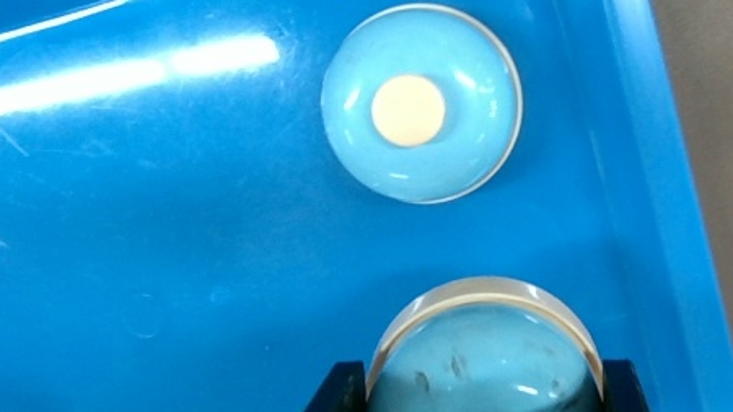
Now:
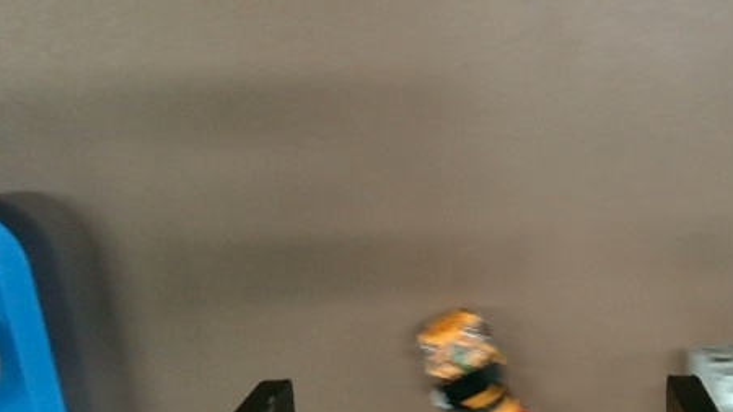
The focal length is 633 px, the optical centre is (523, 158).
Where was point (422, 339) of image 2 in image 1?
out of view
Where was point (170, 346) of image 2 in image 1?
out of view
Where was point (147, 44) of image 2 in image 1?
out of view
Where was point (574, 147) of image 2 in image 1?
out of view
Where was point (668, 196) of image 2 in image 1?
out of view
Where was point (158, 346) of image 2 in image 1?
out of view
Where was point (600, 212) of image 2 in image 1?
out of view
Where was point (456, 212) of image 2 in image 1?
out of view
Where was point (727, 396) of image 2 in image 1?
out of view
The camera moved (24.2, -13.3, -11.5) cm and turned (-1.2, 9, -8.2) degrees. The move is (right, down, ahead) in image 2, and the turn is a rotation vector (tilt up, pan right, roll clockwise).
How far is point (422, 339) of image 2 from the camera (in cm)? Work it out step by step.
Same point in image 1: out of view, so can't triangulate
Depth: about 33.9 cm
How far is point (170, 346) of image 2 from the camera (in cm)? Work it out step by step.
Same point in image 1: out of view, so can't triangulate
Depth: about 33.7 cm
